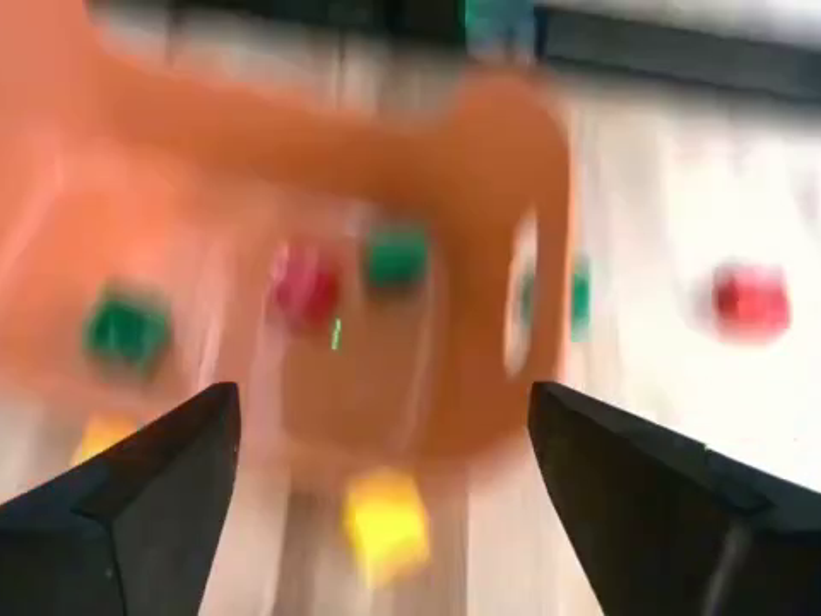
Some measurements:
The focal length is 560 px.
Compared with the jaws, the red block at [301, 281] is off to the left.
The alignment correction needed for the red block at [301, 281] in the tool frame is 1.2 inches left and 1.5 inches down.
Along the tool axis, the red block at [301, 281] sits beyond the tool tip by 7.6 inches.
